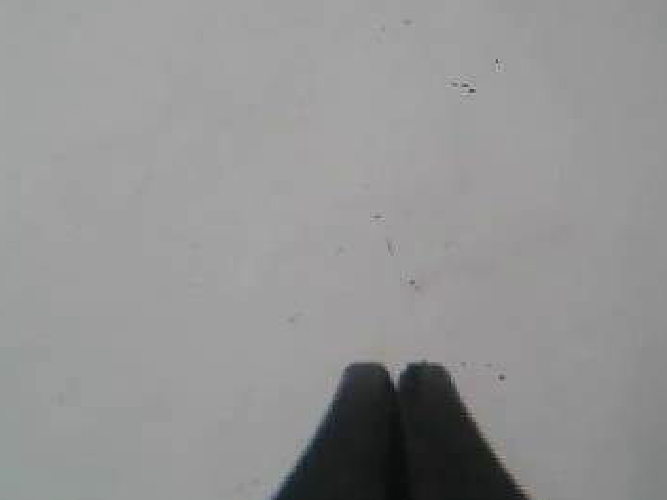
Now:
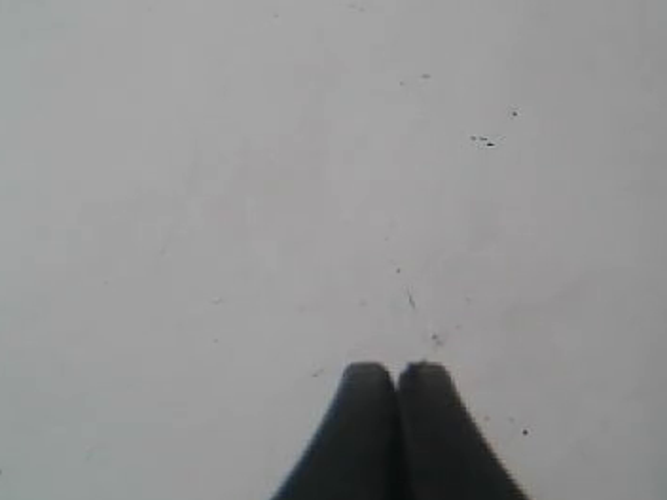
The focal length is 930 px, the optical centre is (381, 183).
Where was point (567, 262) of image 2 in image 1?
[547, 209]
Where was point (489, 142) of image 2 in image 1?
[471, 89]
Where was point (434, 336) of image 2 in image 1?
[412, 281]
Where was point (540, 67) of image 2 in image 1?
[524, 12]
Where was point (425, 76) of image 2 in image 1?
[406, 21]
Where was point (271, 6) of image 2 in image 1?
out of view
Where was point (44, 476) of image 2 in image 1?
[14, 420]
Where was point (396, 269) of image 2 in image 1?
[374, 216]
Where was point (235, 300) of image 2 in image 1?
[210, 245]
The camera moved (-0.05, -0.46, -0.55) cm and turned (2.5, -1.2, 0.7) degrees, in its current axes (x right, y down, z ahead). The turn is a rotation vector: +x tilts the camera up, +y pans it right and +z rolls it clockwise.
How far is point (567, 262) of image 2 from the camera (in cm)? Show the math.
Same point in image 1: (547, 209)
Lens distortion: small
Corrected for the turn = (547, 209) rotated by (-2.5, 1.2, -0.7) degrees = (568, 248)
Shift in y = 248 - 262 = -14 px
Pixels from centre = 248 - 183 = 65 px
Depth = (focal length × move down - pixels from centre × move ahead) / shift = (930 × (-0.46) - 65 × (-0.55)) / (-14) = (-427.8 - (-35.75)) / (-14) = -392.05 / (-14) = 28.0 cm
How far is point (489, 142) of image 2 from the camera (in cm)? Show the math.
Same point in image 1: (471, 89)
Lens distortion: small
Corrected for the turn = (471, 89) rotated by (-2.5, 1.2, -0.7) degrees = (489, 128)
Shift in y = 128 - 142 = -14 px
Pixels from centre = 128 - 183 = -55 px
Depth = (focal length × move down - pixels from centre × move ahead) / shift = (930 × (-0.46) - (-55) × (-0.55)) / (-14) = (-427.8 - 30.25) / (-14) = -458.05 / (-14) = 32.7 cm
